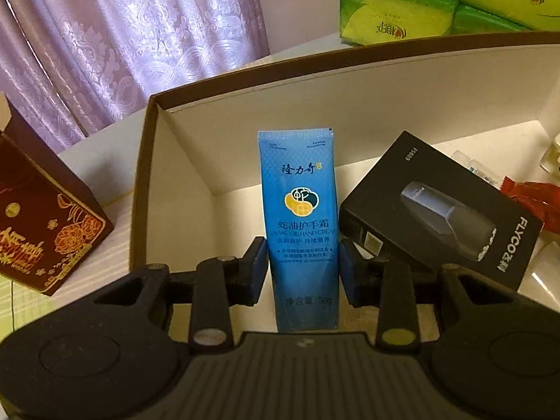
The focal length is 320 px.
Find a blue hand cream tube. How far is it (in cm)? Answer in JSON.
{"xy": [298, 184], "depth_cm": 15.8}
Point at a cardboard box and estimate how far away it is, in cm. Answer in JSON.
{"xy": [418, 209], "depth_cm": 19.4}
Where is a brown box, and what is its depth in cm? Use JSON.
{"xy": [32, 221], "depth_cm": 16.9}
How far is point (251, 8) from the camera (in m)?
1.098
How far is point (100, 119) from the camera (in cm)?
109.2
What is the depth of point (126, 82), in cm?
110.7
